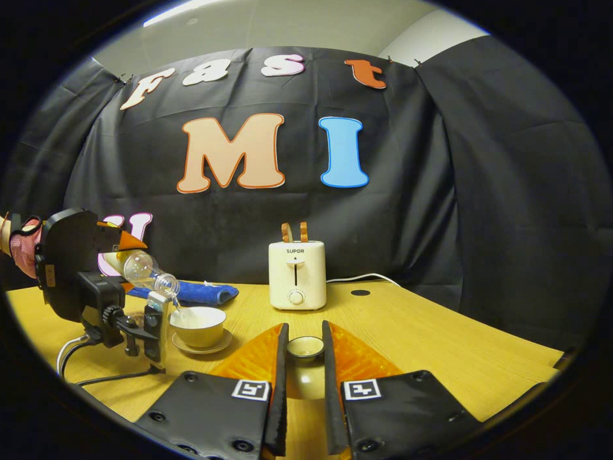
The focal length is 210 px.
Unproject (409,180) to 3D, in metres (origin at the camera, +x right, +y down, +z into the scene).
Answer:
(0.369, -0.202, 0.672)

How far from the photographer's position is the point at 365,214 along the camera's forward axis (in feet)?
2.235

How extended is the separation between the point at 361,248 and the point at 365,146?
426 millimetres

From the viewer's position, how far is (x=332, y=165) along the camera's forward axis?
2.272 ft

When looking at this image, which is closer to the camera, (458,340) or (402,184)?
(458,340)

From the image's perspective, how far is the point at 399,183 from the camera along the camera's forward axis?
0.674 m

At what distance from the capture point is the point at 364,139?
704 mm

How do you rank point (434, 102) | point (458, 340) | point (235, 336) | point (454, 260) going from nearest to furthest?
1. point (458, 340)
2. point (235, 336)
3. point (454, 260)
4. point (434, 102)

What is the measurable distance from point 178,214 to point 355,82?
3.240ft

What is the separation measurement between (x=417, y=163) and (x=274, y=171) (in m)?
0.527

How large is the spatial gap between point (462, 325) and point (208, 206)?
794 millimetres

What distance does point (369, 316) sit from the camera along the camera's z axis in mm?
392

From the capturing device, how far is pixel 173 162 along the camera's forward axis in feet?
2.109

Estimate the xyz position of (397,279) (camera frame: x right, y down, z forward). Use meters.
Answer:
(0.332, 0.201, 0.692)

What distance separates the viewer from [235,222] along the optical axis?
684 millimetres

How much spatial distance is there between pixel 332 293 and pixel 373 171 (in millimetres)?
488

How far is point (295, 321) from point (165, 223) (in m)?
0.616

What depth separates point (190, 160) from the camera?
645 millimetres

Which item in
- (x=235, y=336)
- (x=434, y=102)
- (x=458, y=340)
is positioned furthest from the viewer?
(x=434, y=102)

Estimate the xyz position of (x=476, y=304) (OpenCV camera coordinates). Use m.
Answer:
(0.584, 0.285, 0.500)

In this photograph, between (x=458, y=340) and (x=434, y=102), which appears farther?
(x=434, y=102)

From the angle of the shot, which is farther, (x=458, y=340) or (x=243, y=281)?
(x=243, y=281)

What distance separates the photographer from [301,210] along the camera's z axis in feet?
2.297
